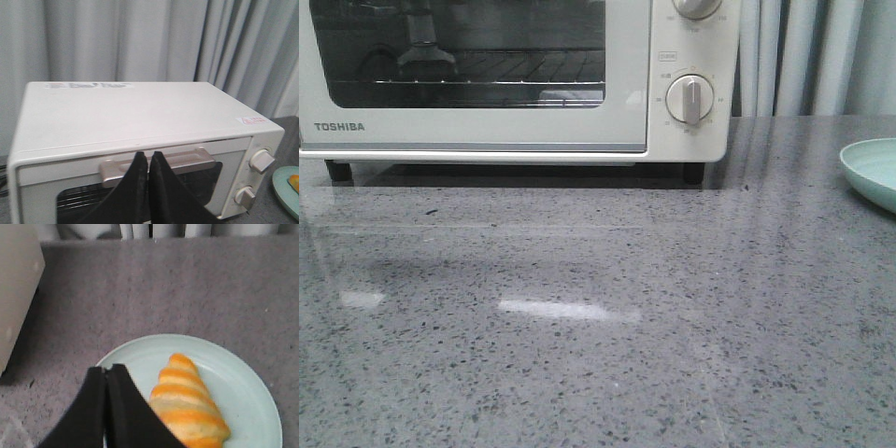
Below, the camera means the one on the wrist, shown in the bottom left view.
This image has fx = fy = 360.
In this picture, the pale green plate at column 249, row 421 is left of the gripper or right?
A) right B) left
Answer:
A
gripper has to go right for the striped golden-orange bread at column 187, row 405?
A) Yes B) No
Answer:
A
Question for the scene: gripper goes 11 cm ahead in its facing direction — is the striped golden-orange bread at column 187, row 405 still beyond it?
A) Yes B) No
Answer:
A
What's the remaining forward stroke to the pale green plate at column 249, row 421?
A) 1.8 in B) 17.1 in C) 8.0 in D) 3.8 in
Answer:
C
